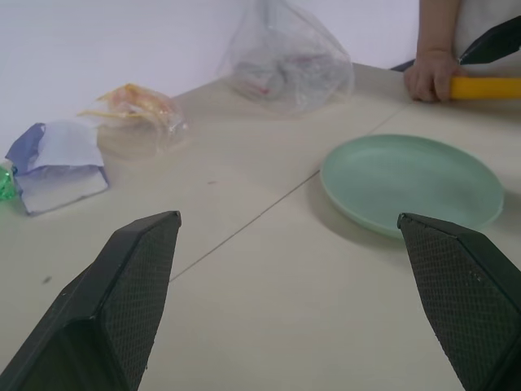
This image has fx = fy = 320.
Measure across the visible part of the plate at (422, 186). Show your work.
Actual size: about 18.9 cm
Opposite edges: (323, 186), (502, 186)
Apparent size = 502 - 323 = 179 px
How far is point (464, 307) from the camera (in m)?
0.07
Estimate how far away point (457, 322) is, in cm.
7.3
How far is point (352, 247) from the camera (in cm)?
31.3
